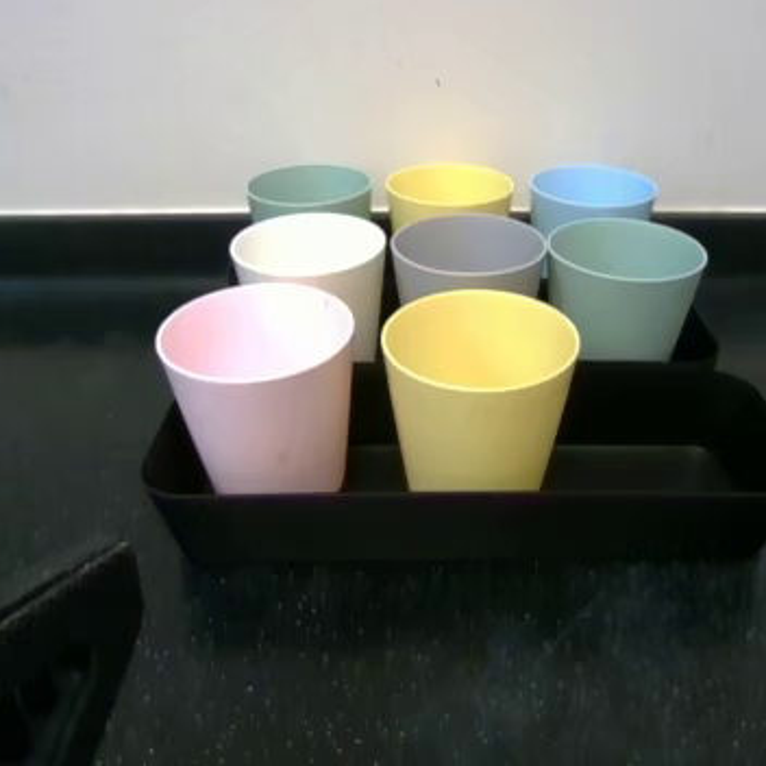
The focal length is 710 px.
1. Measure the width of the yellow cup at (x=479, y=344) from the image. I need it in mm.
63
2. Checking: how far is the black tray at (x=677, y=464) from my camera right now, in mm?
341
